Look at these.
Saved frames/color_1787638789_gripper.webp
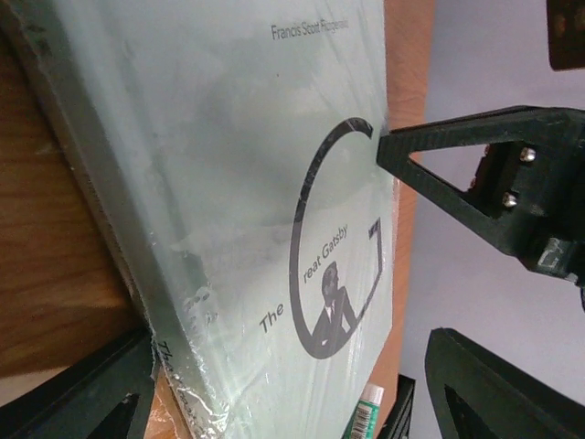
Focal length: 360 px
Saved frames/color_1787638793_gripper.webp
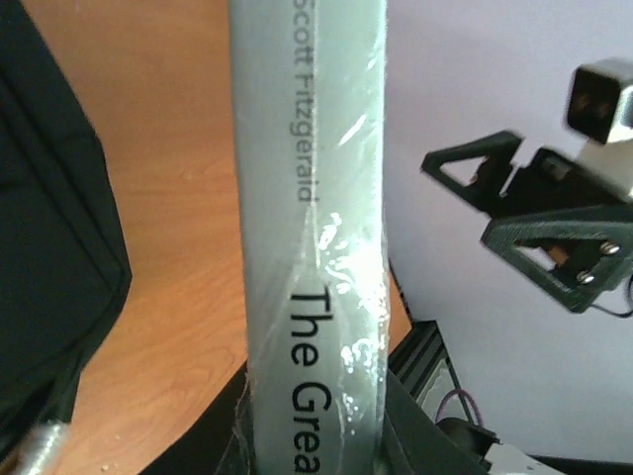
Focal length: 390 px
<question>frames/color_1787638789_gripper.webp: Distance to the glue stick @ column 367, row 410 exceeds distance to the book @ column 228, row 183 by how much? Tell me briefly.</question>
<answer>Looks like 157 mm.</answer>
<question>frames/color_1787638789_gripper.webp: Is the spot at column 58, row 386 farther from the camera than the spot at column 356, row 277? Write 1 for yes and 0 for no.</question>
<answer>0</answer>
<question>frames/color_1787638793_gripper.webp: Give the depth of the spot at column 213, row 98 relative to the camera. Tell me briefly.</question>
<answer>446 mm or so.</answer>
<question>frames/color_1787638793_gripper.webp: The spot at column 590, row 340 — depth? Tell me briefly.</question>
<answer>Approximately 589 mm.</answer>
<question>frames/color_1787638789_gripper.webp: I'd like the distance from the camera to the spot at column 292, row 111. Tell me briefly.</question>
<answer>113 mm or so.</answer>
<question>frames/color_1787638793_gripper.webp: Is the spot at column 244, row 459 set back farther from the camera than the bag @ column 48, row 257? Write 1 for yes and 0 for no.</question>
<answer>0</answer>
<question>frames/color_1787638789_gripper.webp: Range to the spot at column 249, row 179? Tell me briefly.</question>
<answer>About 98 mm.</answer>
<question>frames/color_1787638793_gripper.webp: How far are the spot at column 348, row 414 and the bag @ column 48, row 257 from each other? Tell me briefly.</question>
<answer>Looks like 250 mm.</answer>
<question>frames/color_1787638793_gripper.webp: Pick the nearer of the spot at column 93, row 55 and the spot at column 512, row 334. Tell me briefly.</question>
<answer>The spot at column 93, row 55, I think.</answer>
